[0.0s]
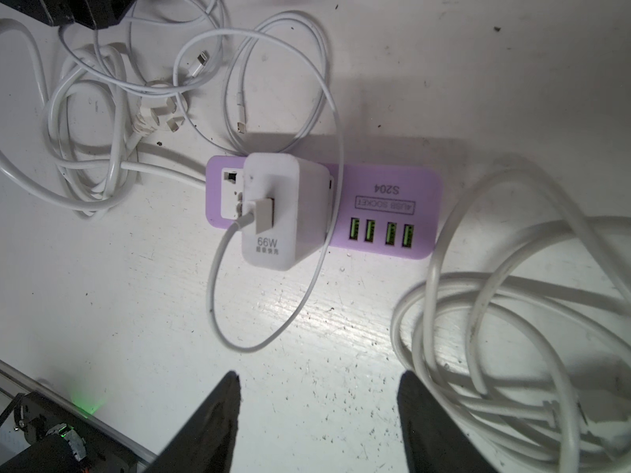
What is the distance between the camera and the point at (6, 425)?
About 40.9 cm
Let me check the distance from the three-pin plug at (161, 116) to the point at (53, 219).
About 20.5 cm
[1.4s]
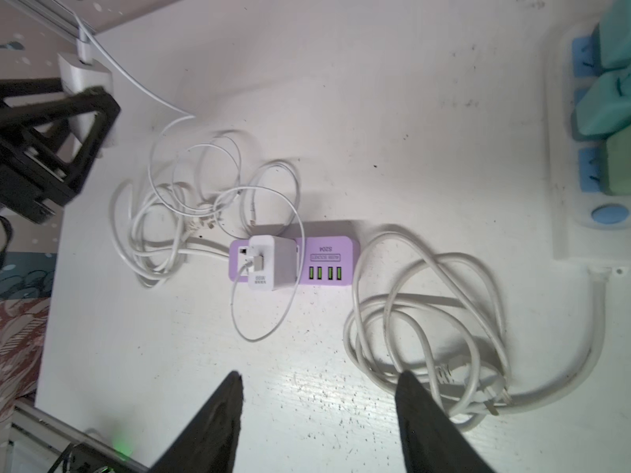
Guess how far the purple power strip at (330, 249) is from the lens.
About 28.0 cm
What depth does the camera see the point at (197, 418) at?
About 7.3 cm
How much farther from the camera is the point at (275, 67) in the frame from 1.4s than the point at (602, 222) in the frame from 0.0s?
22.7 cm
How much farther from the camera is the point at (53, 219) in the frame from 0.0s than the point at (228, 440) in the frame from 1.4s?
23.1 cm
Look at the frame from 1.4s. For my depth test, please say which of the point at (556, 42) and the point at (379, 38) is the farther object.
The point at (379, 38)
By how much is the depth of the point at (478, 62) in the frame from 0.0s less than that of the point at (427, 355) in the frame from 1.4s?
7.7 cm
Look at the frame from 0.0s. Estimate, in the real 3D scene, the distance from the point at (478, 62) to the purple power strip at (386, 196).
About 9.3 cm
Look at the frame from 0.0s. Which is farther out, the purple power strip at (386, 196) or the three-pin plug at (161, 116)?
The three-pin plug
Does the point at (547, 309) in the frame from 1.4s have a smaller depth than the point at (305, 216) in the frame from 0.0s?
No
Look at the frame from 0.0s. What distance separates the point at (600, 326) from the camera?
About 13.7 cm
